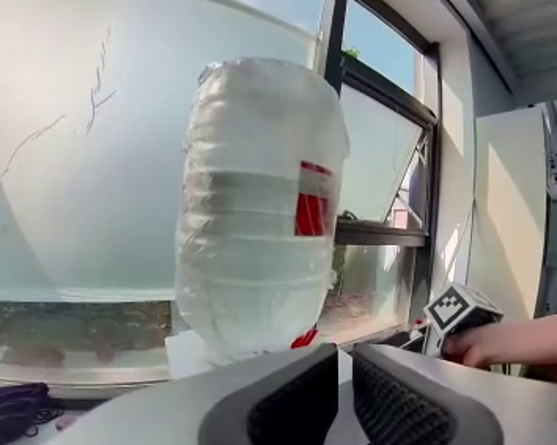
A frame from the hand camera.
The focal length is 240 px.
**Question:** quick check: the spot at pixel (532, 312) or the bottle at pixel (261, 216) closer to cam?
1. the bottle at pixel (261, 216)
2. the spot at pixel (532, 312)
**Answer:** 1. the bottle at pixel (261, 216)

**Question:** What's the distance to the spot at pixel (238, 378) from the camera position?
1. 3.8 cm
2. 7.8 cm
**Answer:** 2. 7.8 cm

**Question:** For this image, is the camera closer to the spot at pixel (368, 367) or not, when compared with the spot at pixel (409, 33)?
1. Yes
2. No
**Answer:** 1. Yes

**Question:** what depth is the spot at pixel (280, 47) at
1. 96.6 cm
2. 56.3 cm
**Answer:** 1. 96.6 cm

**Question:** Which is at a greater distance from the camera, the spot at pixel (348, 283) or the spot at pixel (323, 231)?
1. the spot at pixel (323, 231)
2. the spot at pixel (348, 283)
**Answer:** 2. the spot at pixel (348, 283)

